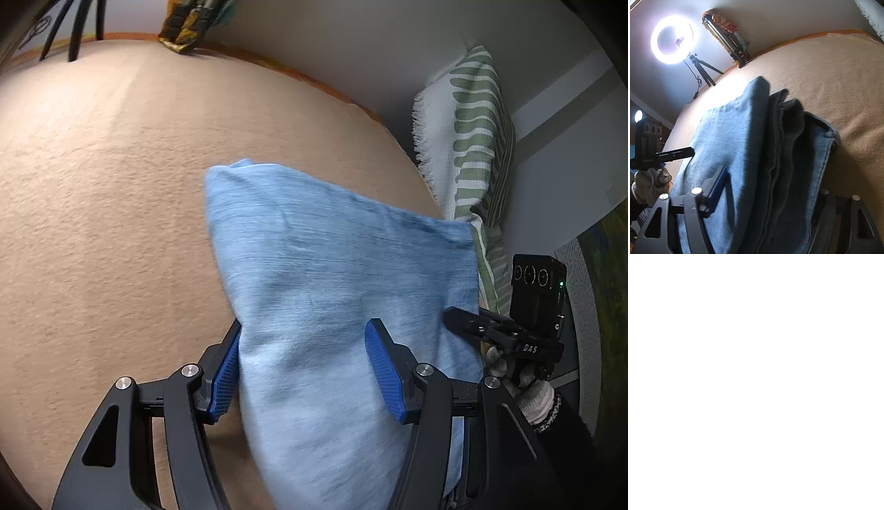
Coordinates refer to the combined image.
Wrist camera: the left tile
Question: From the camera, how far is the green-and-white striped pillow at column 471, row 141 (m)? Just the number.
Answer: 0.406

Question: Guess how far the tan fuzzy blanket at column 118, row 235 is from the lens. In m, please. Just the number.
Answer: 0.093

Question: The spot at pixel column 345, row 397 or the pants at column 345, row 298: which one is nearer the camera?
Answer: spot at pixel column 345, row 397

Question: What distance separates the spot at pixel column 504, row 215 from the camera (m)? Just the number.
Answer: 0.841

